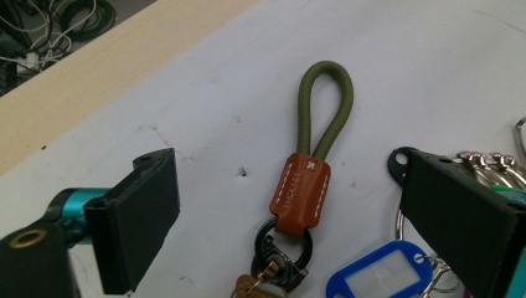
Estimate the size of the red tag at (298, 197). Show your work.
Physical size ≈ 3.8 cm
Opposite edges: (287, 234), (311, 157)
Apparent size = sqrt((311 - 287)^2 + (234 - 157)^2) = 81 px
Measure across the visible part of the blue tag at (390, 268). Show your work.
Physical size ≈ 3.7 cm
Opposite edges: (344, 268), (432, 268)
Apparent size = 432 - 344 = 88 px
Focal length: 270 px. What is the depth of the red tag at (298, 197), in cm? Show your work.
Depth = focal length * physical size / apparent size = 270 * 3.8 / 81 = 12.7 cm
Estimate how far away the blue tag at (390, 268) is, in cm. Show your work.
Depth = focal length * physical size / apparent size = 270 * 3.7 / 88 = 11.4 cm
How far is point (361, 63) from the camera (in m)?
0.167
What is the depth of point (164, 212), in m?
0.086
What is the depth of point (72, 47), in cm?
100.6
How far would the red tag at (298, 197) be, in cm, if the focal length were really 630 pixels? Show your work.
Depth = focal length * physical size / apparent size = 630 * 3.8 / 81 = 29.6 cm
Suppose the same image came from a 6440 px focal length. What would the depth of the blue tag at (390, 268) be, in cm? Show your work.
Depth = focal length * physical size / apparent size = 6440 * 3.7 / 88 = 270.8 cm
